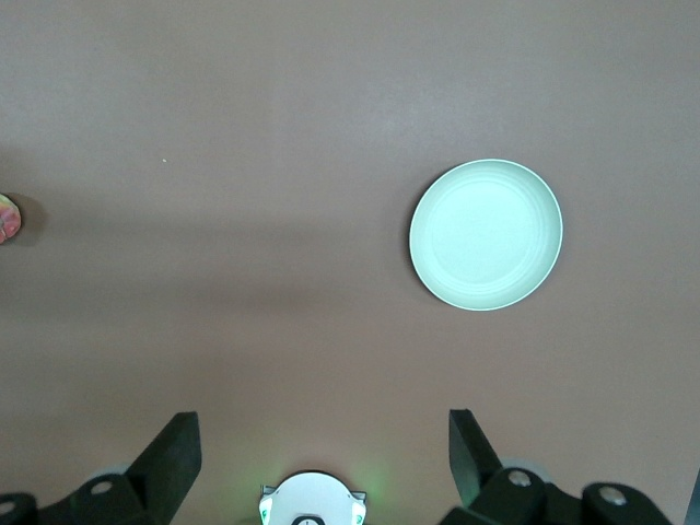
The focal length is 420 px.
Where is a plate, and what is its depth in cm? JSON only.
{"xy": [487, 226], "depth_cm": 62.9}
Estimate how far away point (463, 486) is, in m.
0.13
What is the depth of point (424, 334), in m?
0.67
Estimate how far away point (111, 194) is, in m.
0.62
